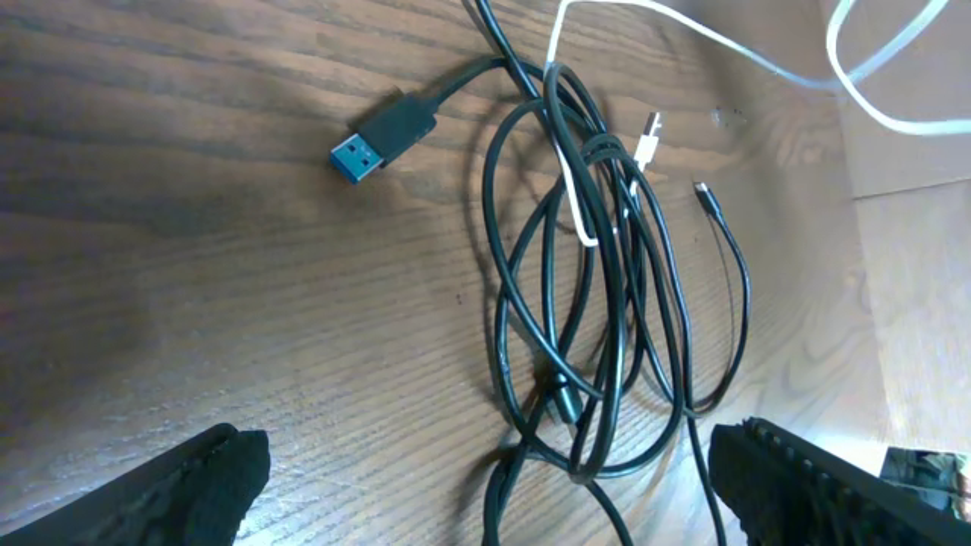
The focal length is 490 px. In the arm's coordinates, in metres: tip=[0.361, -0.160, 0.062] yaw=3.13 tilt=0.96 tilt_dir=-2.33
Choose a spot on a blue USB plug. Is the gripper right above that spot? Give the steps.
Blue USB plug: at (372, 140)
Where the gripper would land: (317, 418)
Gap right in the picture: about 0.009 m
Gap up in the picture: about 0.089 m
Picture right, in the arm's axes = (cos(yaw), sin(yaw)) = (cos(3.13), sin(3.13)) = (-1.000, 0.012)
Picture up, in the arm's axes = (-sin(yaw), cos(yaw)) = (-0.012, -1.000)
Move = gap right * picture right + gap up * picture up = 0.009 * (-1.000, 0.012) + 0.089 * (-0.012, -1.000) = (-0.010, -0.089) m
New position = tip + move = (0.361, -0.160) + (-0.010, -0.089) = (0.351, -0.249) m
Distance to move = sqrt((-0.010)^2 + (-0.089)^2) = 0.090 m
Lined up (within 0.02 m)? 0.090 >= 0.02, so no
